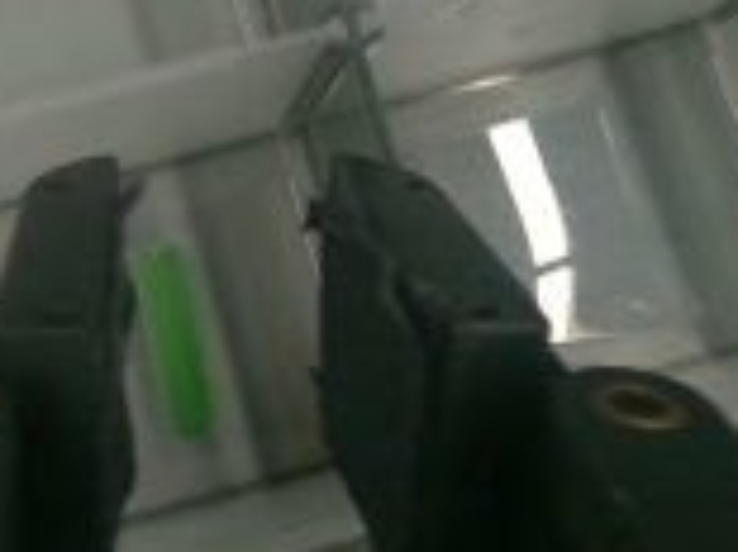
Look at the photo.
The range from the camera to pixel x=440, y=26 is twelve centimetres.
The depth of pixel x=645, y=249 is sixteen centimetres.
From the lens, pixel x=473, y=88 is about fifteen centimetres away.
